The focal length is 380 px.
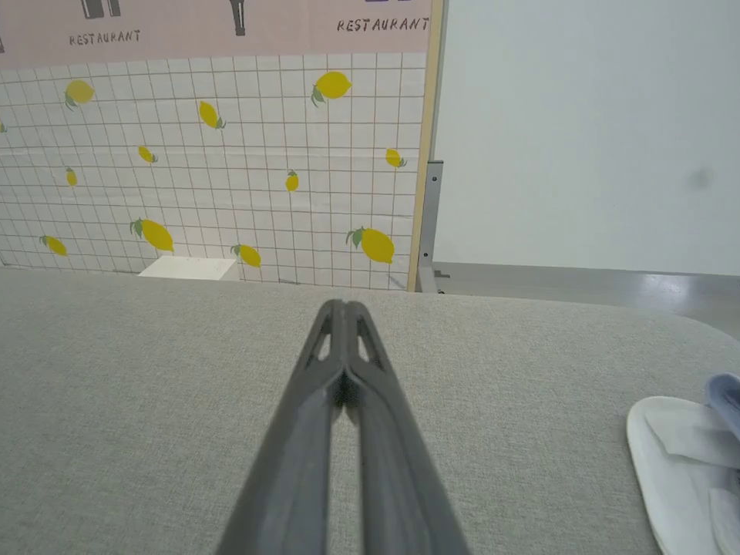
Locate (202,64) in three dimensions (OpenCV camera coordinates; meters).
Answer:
(-0.360, -0.461, 0.781)

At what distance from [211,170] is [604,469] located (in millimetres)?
915

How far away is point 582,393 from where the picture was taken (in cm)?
31.1

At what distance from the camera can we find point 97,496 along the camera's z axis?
210 millimetres

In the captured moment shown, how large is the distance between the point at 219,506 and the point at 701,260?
1342mm

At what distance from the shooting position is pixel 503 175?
3.381ft

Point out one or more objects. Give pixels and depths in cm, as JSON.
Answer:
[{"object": "garment", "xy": [739, 463], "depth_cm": 25.2}]

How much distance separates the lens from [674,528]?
22.0 cm

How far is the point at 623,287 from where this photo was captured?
1174 mm

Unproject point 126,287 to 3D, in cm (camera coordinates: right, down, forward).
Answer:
(-30.1, 1.3, 44.4)

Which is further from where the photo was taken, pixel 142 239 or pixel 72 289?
pixel 142 239

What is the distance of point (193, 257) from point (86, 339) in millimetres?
722

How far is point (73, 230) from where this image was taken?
1003mm

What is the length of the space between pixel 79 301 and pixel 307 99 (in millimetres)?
610

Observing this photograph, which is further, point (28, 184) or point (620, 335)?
point (28, 184)

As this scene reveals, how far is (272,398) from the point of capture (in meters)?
0.285

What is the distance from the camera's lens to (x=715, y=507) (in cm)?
23.2
